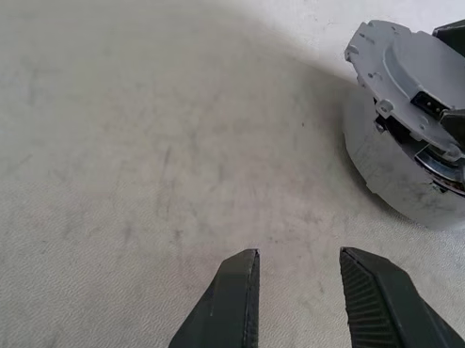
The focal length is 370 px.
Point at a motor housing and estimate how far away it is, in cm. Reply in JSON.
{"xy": [400, 173], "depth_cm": 15.3}
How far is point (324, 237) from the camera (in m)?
0.152
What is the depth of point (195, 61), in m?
0.171
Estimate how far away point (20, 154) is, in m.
0.123
